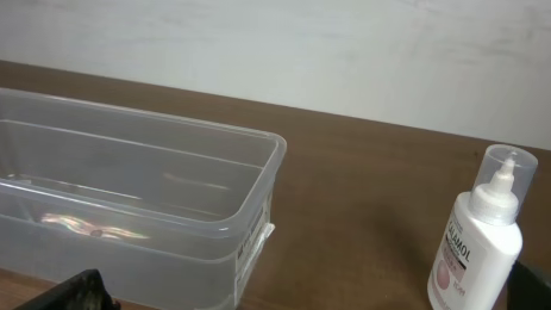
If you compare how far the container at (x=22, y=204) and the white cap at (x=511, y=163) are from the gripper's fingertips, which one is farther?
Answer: the container
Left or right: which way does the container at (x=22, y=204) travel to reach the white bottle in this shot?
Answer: right
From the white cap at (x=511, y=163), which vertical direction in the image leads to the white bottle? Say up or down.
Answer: down
